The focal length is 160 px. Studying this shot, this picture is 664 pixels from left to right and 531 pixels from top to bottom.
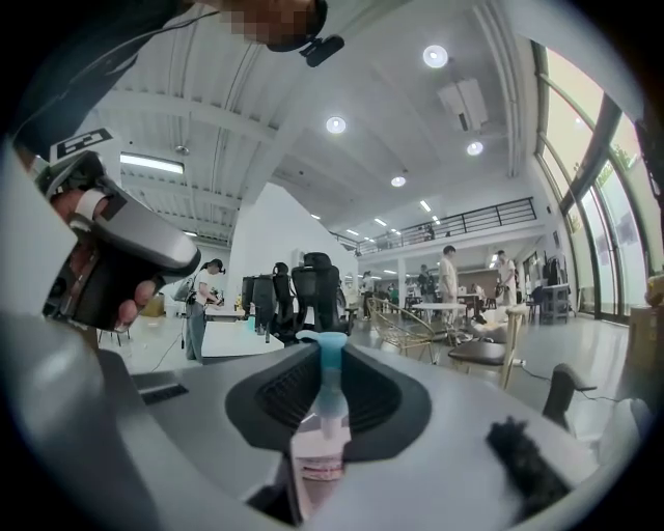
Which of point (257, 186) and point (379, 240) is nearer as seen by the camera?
point (257, 186)

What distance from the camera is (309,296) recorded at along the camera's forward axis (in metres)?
1.392

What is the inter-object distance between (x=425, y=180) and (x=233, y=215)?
6.881m

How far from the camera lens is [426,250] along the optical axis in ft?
17.360

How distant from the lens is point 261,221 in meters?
3.345

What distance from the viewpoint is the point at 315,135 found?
4136mm

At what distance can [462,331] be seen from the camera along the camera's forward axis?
216.6 cm

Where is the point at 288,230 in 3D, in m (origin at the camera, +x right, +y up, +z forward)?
(-1.224, 0.956, 3.947)

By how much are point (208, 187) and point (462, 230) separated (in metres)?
7.318

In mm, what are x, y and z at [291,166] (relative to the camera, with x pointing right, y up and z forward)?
(-1776, 4030, 5474)

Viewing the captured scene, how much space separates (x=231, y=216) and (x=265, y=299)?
268.2 centimetres

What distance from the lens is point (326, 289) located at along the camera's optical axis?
1.334 m

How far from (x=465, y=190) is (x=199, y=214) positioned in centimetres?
863.1

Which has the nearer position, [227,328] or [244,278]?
[227,328]

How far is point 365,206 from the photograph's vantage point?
24.388 ft

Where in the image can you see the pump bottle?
(330, 389)

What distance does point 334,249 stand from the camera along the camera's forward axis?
5.104 m

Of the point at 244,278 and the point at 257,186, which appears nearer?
the point at 257,186
